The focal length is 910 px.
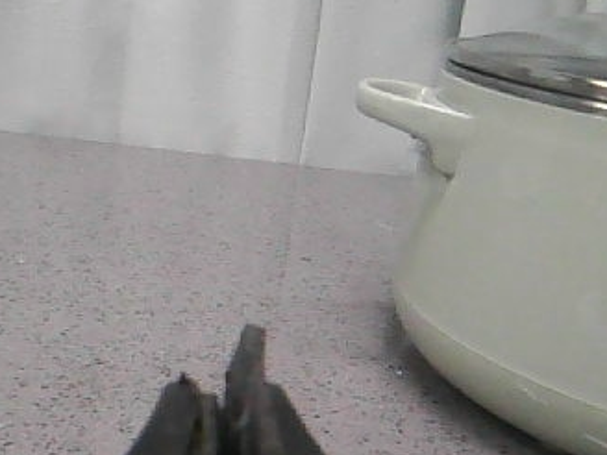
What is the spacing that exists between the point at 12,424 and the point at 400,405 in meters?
0.155

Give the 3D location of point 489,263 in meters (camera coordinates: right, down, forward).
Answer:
(0.068, 0.013, 0.342)

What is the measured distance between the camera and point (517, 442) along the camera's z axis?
359 millimetres

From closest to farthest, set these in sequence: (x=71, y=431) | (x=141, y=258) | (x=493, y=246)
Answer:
1. (x=71, y=431)
2. (x=493, y=246)
3. (x=141, y=258)

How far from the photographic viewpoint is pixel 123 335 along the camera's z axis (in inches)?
15.91

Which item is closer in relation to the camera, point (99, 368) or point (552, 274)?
point (552, 274)

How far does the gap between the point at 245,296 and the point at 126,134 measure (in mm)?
357

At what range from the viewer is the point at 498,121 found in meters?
0.339

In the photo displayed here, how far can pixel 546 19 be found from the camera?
30.28 inches

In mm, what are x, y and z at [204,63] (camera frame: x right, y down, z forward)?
(-84, -139, 769)

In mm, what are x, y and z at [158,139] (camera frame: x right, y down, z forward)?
(-127, -77, 788)

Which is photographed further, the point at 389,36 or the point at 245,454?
the point at 389,36

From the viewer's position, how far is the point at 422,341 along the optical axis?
377 millimetres

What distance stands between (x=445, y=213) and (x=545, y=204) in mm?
51

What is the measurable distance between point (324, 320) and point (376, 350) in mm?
37

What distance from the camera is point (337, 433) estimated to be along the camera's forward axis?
1.134 ft

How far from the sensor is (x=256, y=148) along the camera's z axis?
2.607 feet

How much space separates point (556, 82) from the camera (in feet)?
1.054

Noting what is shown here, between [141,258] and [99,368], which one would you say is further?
[141,258]

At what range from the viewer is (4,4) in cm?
73.6

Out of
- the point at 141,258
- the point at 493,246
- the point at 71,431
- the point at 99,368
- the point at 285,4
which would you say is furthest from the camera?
the point at 285,4

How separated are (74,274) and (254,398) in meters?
0.371

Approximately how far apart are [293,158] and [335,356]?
40.2 centimetres
